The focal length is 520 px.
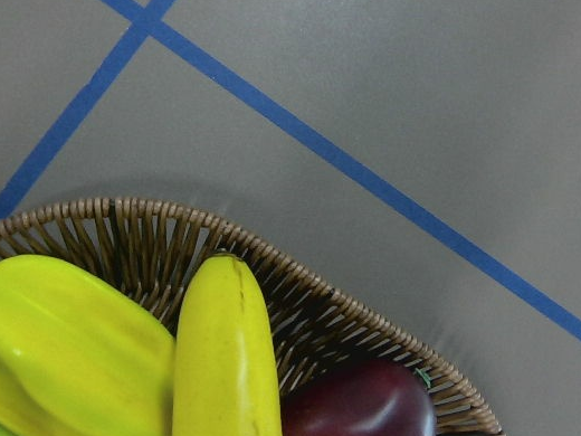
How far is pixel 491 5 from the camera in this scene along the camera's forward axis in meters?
0.303

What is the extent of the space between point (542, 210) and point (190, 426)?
23.4cm

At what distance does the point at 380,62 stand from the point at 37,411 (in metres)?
0.235

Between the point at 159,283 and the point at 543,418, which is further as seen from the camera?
the point at 543,418

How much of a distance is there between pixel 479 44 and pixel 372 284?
15.3cm

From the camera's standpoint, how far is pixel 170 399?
0.200 metres

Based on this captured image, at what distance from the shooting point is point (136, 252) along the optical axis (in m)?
0.235

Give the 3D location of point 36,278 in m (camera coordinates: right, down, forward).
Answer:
(-0.094, 0.023, 0.189)

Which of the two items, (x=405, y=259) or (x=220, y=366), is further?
(x=405, y=259)

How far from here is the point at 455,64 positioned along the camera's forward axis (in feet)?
0.973

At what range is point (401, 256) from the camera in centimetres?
28.5

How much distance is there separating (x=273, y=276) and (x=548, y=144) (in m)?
0.189

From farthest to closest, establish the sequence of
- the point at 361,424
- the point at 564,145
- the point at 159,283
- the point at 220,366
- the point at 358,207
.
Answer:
1. the point at 564,145
2. the point at 358,207
3. the point at 159,283
4. the point at 361,424
5. the point at 220,366

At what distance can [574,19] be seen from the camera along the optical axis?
314mm

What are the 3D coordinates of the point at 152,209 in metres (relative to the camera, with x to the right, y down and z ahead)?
(-0.059, -0.004, 0.218)

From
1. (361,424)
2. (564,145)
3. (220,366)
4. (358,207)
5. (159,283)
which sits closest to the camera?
(220,366)

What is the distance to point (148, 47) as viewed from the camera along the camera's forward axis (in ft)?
0.861

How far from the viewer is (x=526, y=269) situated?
0.982ft

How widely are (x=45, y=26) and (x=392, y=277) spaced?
22.1 cm

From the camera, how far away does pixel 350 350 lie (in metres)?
0.253

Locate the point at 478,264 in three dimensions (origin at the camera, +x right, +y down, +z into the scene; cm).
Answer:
(10.6, 2.6, 29.4)

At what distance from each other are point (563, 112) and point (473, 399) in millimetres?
178

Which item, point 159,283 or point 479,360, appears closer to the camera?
point 159,283
